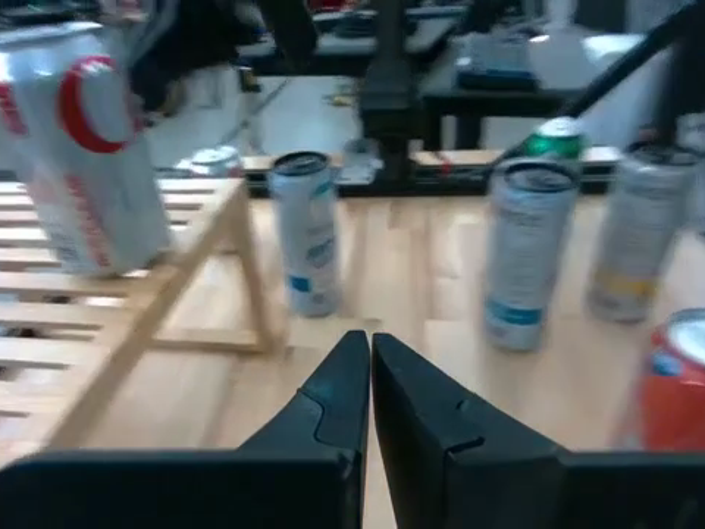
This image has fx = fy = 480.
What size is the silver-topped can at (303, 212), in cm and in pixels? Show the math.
True size: about 16.1 cm
Edge pixels: (299, 151), (312, 316)
Size in the image = sqrt((312 - 299)^2 + (316 - 151)^2) = 166 px
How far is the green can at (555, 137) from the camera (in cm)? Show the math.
True size: about 5.3 cm
Edge pixels: (534, 134), (583, 141)
Size in the image = sqrt((583 - 534)^2 + (141 - 134)^2) = 49 px
Distance = focal length * true size / size in the image = 480 * 5.3 / 49 = 51.9 cm
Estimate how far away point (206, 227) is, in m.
0.312
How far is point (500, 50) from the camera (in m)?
1.063
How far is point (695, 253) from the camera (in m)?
0.524
